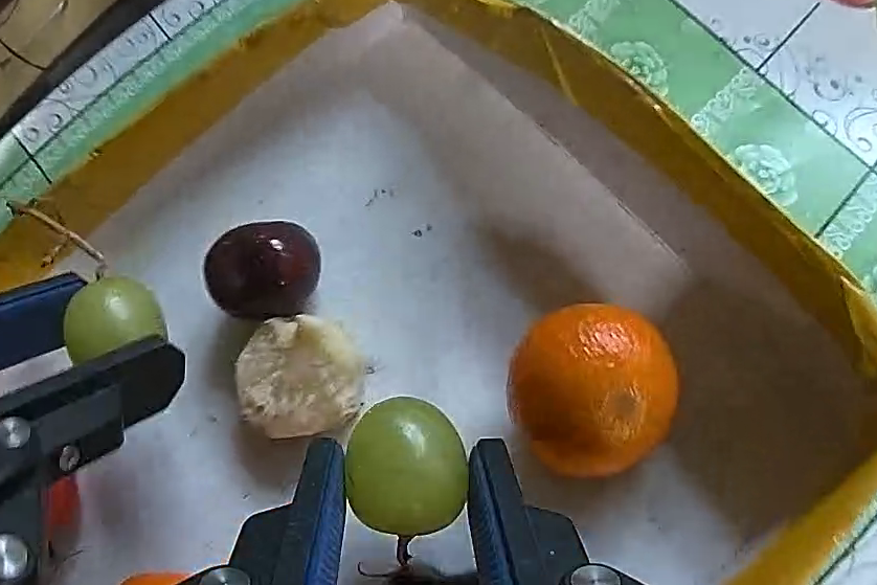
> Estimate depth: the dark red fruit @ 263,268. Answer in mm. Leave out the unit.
154
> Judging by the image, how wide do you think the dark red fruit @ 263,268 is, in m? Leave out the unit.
0.030
